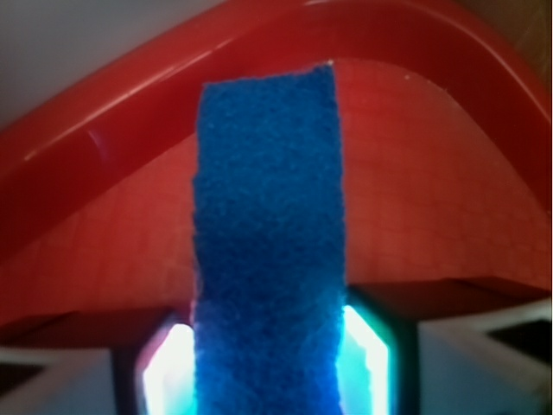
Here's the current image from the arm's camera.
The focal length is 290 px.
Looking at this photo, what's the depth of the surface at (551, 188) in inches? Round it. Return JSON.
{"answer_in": 3}
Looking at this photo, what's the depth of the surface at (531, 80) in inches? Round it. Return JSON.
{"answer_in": 3}
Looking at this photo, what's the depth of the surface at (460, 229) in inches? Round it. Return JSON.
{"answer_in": 3}
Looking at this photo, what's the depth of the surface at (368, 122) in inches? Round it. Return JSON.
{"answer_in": 3}
